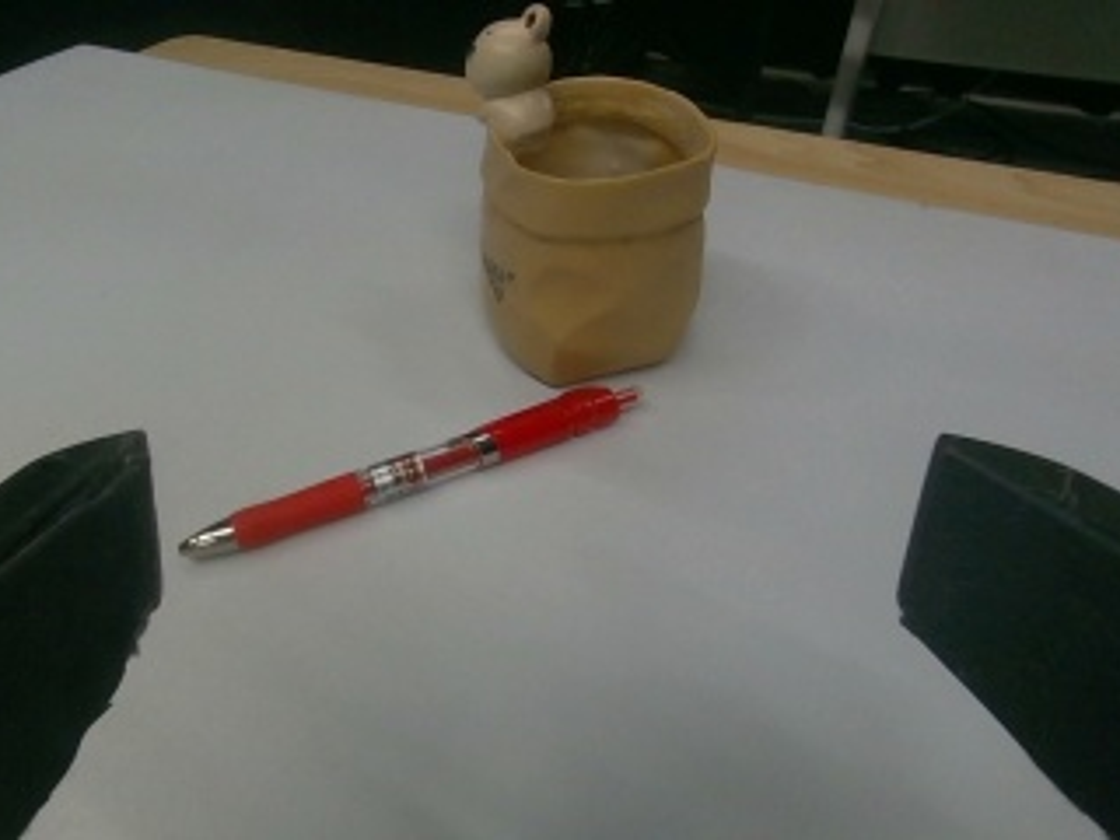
the cup real width ... 3 inches.
closer: the pen or the cup ... The cup.
est. length of the cup ... 4 inches.
